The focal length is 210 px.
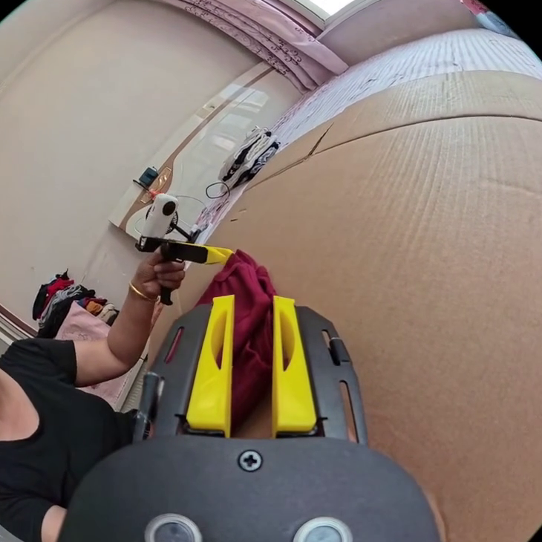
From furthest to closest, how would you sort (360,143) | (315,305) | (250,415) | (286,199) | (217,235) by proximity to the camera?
1. (217,235)
2. (286,199)
3. (360,143)
4. (315,305)
5. (250,415)

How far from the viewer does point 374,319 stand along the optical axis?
19.9 centimetres

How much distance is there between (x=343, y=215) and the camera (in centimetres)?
34.9

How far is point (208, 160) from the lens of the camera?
197.3 centimetres

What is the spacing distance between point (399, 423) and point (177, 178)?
2320mm

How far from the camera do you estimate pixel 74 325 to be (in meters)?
1.23

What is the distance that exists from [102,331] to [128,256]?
873mm

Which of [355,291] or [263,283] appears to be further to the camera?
[263,283]

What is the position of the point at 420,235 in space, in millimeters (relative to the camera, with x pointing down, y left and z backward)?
(-46, -176, -210)

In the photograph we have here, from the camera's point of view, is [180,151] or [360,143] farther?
[180,151]

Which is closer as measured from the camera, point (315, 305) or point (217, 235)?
point (315, 305)

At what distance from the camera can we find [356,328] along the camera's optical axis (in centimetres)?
20.7

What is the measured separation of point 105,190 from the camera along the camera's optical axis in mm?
1710

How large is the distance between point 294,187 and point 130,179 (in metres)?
2.10

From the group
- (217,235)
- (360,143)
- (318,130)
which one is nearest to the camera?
(360,143)

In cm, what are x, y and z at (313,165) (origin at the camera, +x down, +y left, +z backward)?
(-33.4, -13.9, -61.5)

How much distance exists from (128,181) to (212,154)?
957 millimetres

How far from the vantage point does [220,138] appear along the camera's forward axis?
201.9 centimetres

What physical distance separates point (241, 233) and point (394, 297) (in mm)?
629

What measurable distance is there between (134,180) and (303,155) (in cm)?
191.4

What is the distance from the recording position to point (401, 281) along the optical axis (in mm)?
200

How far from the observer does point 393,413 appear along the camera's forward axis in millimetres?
128

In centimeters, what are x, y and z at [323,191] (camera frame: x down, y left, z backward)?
(-18.6, -12.3, -46.0)
